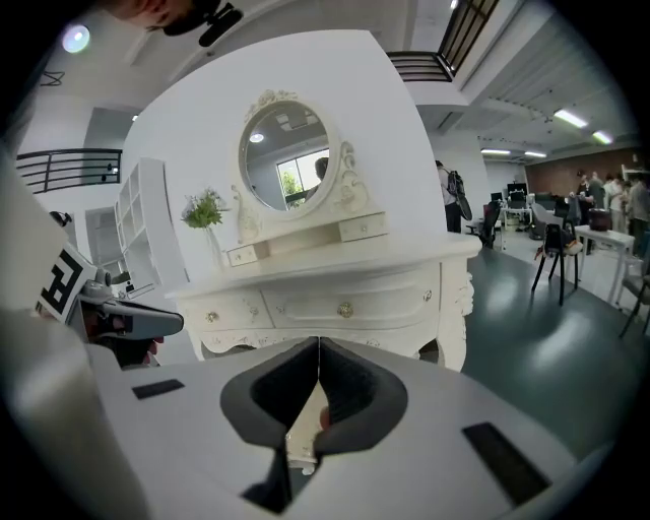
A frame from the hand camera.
(1) So how far is pixel 315,314 from the dressing table at 335,289? Measure in millimetres. Format: JSON
Solution: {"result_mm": 84}
(2) depth of pixel 315,314
Measure in millimetres. Format: JSON
Solution: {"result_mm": 331}
(3) What's the range from the camera to the dressing table at 335,289? Measure in millimetres. Format: JSON
Solution: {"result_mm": 292}
(4) Tell me how far into the scene pixel 329,231 sits, measured from the camera. Measure in millimetres. Format: JSON
Solution: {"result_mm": 638}
